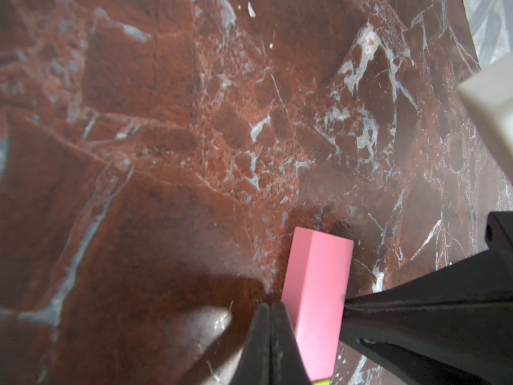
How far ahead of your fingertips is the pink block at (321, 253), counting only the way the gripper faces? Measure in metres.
0.014 metres
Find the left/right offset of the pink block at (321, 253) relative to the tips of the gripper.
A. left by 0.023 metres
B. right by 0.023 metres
B
